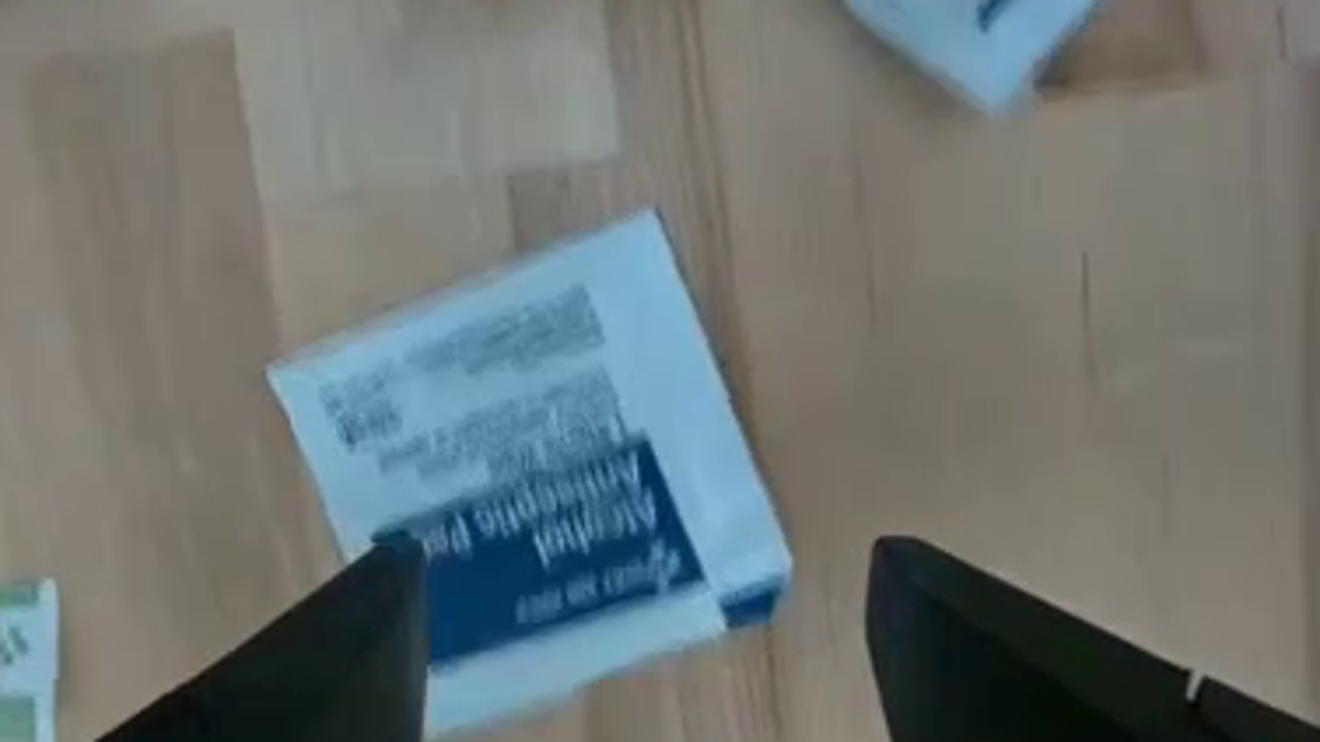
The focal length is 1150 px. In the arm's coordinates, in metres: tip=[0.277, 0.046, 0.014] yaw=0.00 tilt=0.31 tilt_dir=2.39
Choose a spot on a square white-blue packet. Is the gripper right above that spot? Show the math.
Square white-blue packet: at (540, 467)
Spot straight below the gripper: (699, 538)
Gap right in the picture ≈ -0.018 m
Gap up in the picture ≈ 0.008 m
Picture right, in the arm's axes = (cos(yaw), sin(yaw)) = (cos(0.00), sin(0.00)) = (1.000, 0.000)
Picture up, in the arm's axes = (-sin(yaw), cos(yaw)) = (0.000, 1.000)
Move = gap right × picture right + gap up × picture up = -0.018 × (1.000, 0.000) + 0.008 × (0.000, 1.000) = (-0.018, 0.008) m
Goal = tip + move = (0.277, 0.046) + (-0.018, 0.008) = (0.259, 0.054) m
Length of the move = √((-0.018)² + 0.008²) = 0.01970 m
Lined up (within 0.02 m)? 0.01970 < 0.02, so yes
